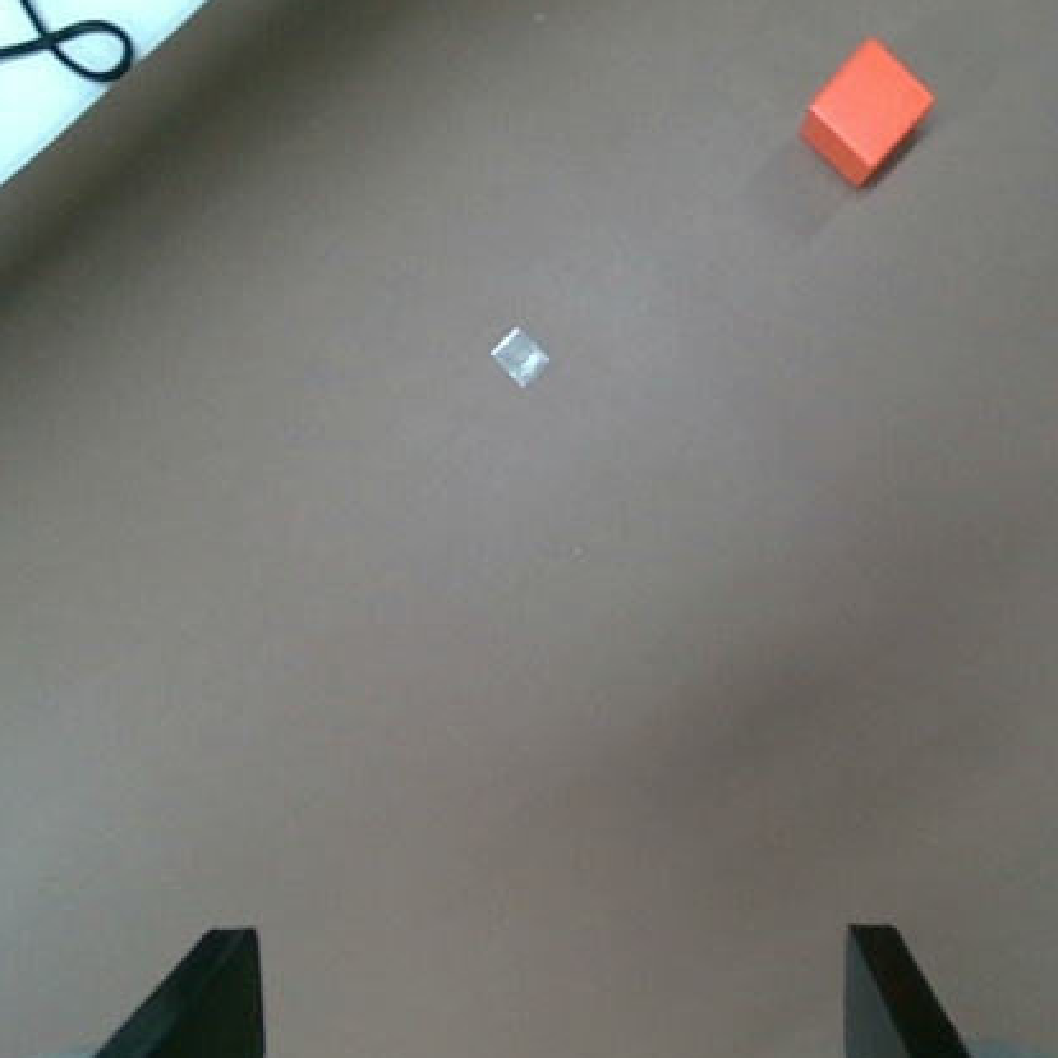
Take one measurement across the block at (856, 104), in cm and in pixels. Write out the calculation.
True span ~ 4.9 cm
Edges: (831, 82), (898, 142)
Apparent span = sqrt((898 - 831)**2 + (142 - 82)**2) = 90 px
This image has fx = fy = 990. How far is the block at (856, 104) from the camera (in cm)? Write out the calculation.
Depth = focal length * true span / apparent span = 990 * 4.9 / 90 = 53.9 cm
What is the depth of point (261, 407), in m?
0.628
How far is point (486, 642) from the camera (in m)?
0.642
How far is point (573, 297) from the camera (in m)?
0.606
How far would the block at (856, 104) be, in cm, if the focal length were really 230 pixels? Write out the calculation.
Depth = focal length * true span / apparent span = 230 * 4.9 / 90 = 12.5 cm
